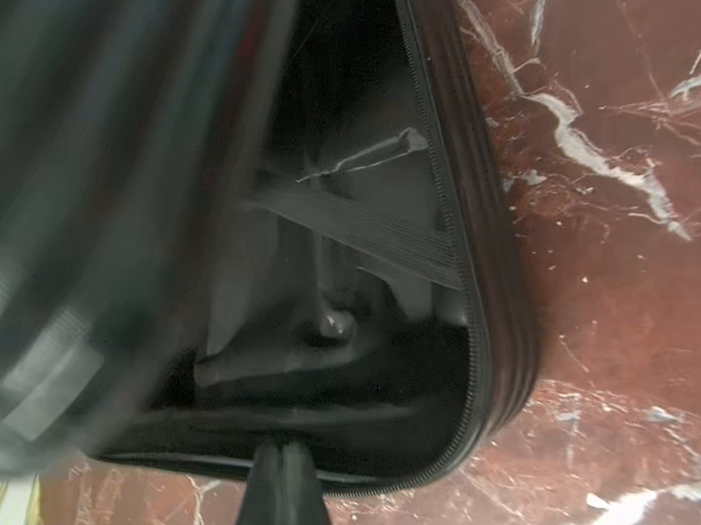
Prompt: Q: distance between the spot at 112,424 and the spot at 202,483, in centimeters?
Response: about 43.8 centimeters

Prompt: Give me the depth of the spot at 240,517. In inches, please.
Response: about 3.0 inches

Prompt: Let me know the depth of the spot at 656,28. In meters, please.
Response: about 0.284 meters

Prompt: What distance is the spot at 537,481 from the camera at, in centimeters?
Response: about 30.8 centimeters

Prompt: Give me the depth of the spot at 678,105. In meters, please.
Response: about 0.277 meters

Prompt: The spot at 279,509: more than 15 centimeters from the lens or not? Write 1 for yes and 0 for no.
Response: 0

